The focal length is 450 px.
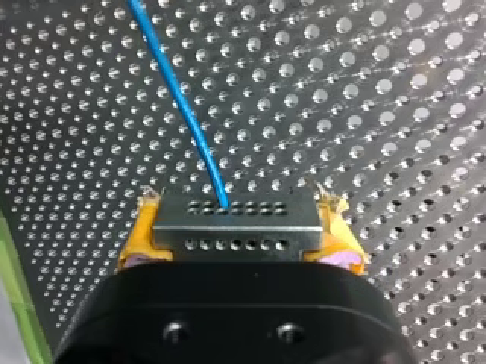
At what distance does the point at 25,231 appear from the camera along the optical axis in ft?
1.553

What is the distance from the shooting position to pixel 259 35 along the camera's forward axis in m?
0.304

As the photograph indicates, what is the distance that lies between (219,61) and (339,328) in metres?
0.273

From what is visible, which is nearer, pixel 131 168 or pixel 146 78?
pixel 146 78

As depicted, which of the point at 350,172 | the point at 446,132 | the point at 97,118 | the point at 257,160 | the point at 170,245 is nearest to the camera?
the point at 170,245

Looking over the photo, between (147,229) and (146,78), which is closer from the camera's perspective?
(147,229)

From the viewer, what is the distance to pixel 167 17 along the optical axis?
32.5 cm

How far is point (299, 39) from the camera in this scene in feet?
0.968

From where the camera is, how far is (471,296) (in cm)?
31.3

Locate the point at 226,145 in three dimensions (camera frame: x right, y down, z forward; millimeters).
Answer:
(-12, -28, 343)

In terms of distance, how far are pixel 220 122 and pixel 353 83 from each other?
10.0cm

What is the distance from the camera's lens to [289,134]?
32.1cm

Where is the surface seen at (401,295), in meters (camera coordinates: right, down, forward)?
(0.115, 0.082, 0.332)

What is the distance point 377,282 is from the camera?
33.7 cm

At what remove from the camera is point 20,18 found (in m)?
0.376

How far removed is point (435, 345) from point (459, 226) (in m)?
0.098

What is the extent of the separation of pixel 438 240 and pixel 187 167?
191 millimetres

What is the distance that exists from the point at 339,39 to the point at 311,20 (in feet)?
0.068

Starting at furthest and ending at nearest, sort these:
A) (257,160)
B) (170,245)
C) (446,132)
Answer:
(257,160), (446,132), (170,245)

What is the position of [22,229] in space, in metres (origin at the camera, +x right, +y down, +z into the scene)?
(-0.232, 0.050, 0.474)

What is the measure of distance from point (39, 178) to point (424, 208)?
0.345 meters

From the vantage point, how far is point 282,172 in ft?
1.095

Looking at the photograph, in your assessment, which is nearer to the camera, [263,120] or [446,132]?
[446,132]
